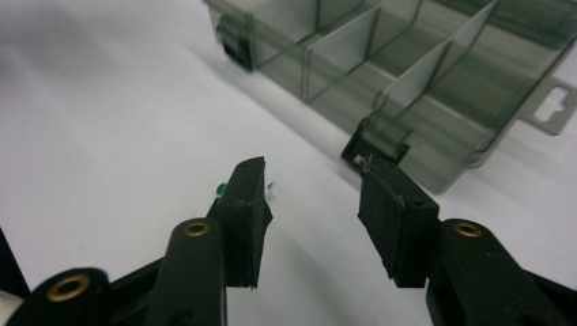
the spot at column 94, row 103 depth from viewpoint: 19.2 cm
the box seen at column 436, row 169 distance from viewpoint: 14.2 cm
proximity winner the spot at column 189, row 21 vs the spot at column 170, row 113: the spot at column 170, row 113
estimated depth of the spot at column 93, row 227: 14.4 cm
